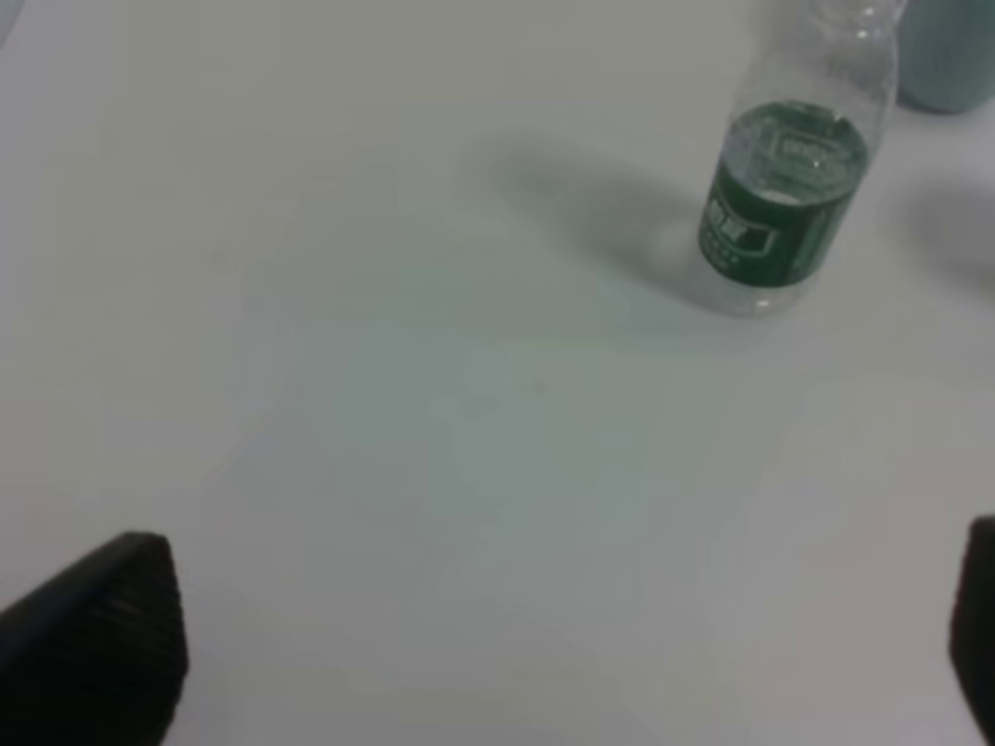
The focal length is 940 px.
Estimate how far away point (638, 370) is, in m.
0.403
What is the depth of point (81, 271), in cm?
42.5
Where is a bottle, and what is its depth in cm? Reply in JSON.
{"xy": [813, 108], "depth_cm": 33.1}
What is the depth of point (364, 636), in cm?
32.7
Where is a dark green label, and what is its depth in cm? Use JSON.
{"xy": [793, 167], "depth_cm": 34.3}
